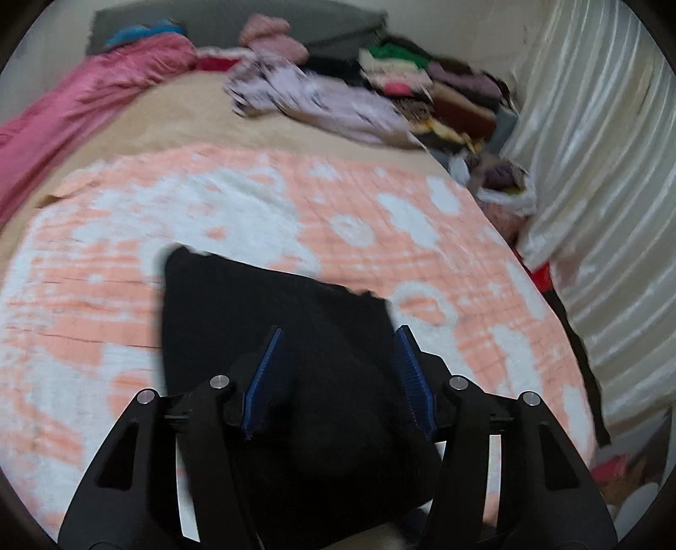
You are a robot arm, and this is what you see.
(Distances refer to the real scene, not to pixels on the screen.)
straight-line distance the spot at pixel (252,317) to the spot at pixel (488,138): 72.5 in.
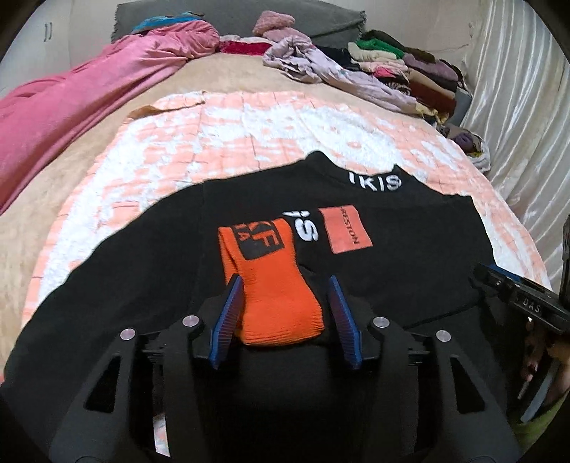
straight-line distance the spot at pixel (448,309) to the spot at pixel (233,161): 10.7 in.
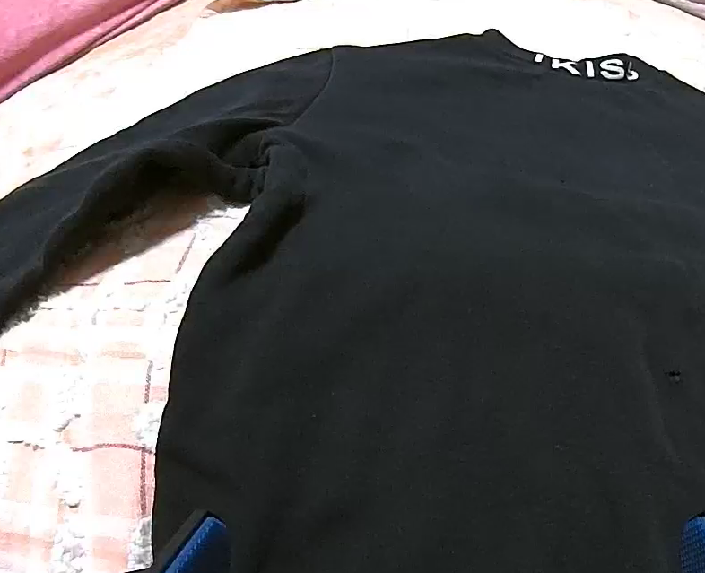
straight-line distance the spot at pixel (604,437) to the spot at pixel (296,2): 23.5 in.
